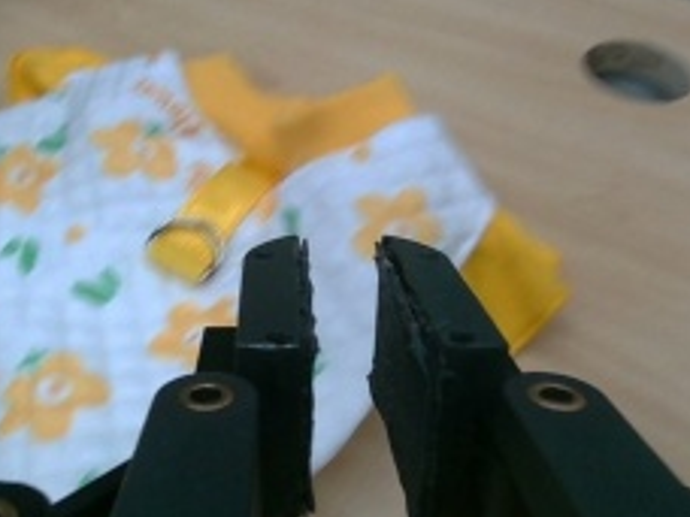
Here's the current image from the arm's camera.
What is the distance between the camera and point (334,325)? 186 mm.
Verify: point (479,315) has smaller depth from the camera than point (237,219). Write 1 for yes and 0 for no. 1
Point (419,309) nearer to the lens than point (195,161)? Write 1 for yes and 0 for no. 1
